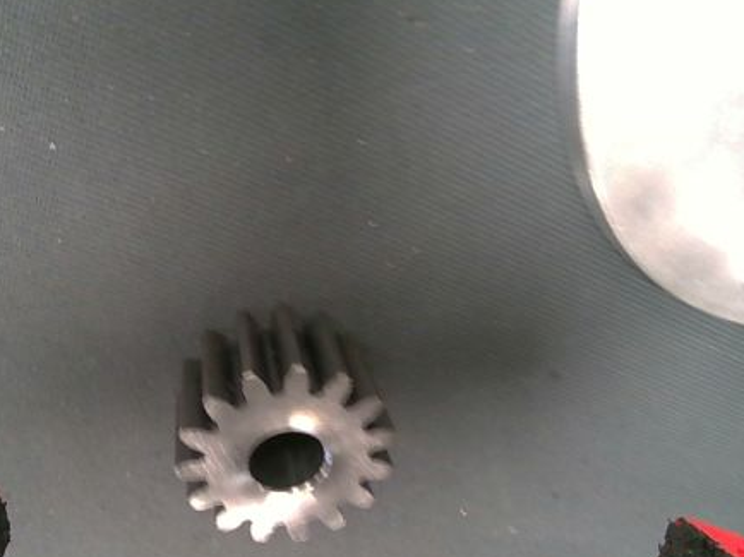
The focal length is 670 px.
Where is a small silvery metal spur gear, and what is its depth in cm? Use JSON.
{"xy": [285, 431], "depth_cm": 12.2}
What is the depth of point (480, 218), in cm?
13.1
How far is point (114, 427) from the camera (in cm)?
14.7
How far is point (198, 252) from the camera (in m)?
0.128
